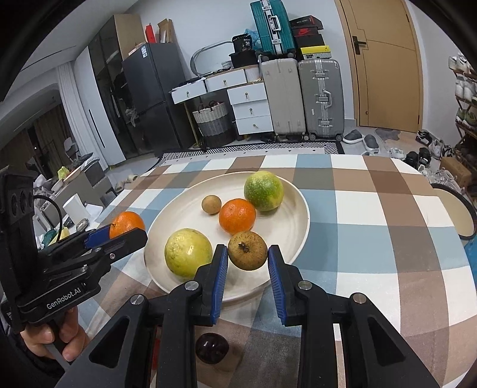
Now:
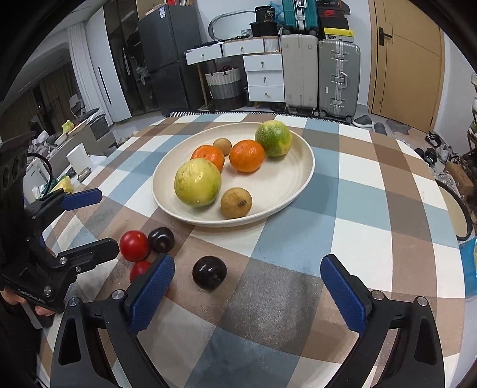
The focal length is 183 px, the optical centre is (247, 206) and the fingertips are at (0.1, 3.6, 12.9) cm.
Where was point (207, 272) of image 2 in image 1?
[209, 349]
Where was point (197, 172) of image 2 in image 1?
[188, 244]
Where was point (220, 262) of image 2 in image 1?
[221, 339]
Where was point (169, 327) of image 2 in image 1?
out of view
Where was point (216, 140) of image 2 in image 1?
[205, 198]
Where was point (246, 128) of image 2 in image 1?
[235, 178]
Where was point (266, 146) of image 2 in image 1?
[257, 203]
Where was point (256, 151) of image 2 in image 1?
[246, 212]
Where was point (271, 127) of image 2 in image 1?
[259, 181]
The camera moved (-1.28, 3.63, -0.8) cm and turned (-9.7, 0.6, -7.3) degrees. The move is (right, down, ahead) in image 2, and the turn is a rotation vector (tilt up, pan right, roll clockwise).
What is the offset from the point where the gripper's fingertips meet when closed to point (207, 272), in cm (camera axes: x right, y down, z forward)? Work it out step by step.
Same point in image 1: (209, 349)
Lens distortion: too large to triangulate
Depth ~ 13.2 cm
Right of the camera ~ -3.1 cm
Down from the camera ~ 5.1 cm
Offset = (right, down, depth) - fingertips = (-3.1, 5.1, 13.2) - (0.1, 3.6, 12.9) = (-3.2, 1.5, 0.3) cm
Would closing now pinch that exact spot? maybe
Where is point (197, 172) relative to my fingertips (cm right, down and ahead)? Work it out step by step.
Same point in image 1: (188, 244)
Lens distortion: too large to triangulate
Depth ~ 17.1 cm
Right of the camera ~ -4.8 cm
Down from the camera ~ -3.3 cm
Offset = (right, down, depth) - fingertips = (-4.8, -3.3, 17.1) - (0.1, 3.6, 12.9) = (-4.9, -6.9, 4.2) cm
Would closing now pinch that exact spot? no
